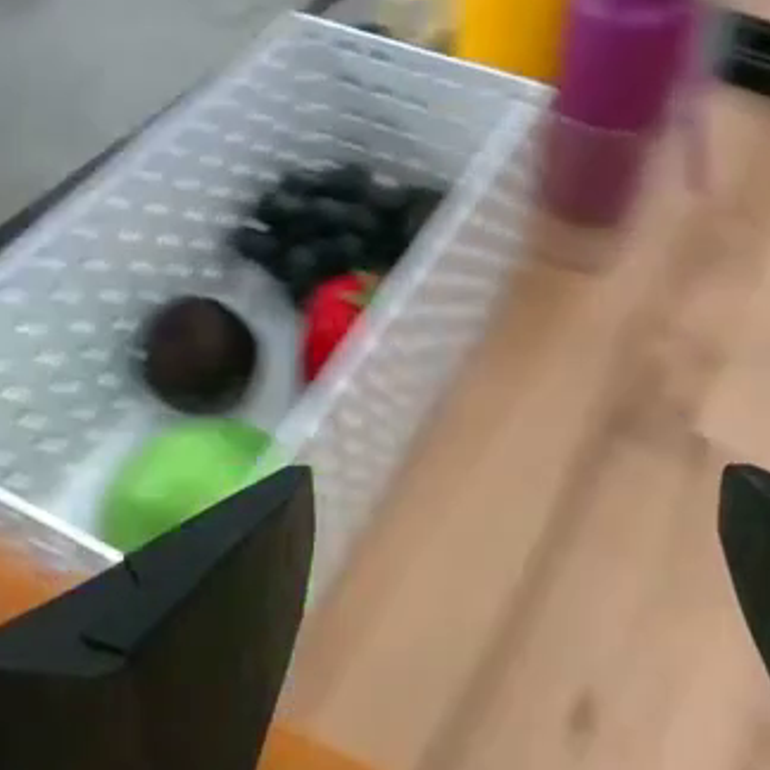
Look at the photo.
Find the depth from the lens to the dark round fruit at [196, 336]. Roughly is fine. 14 inches
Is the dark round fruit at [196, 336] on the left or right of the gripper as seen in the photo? left
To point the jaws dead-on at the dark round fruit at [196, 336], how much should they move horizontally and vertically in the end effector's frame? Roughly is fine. 5 inches left / 2 inches down
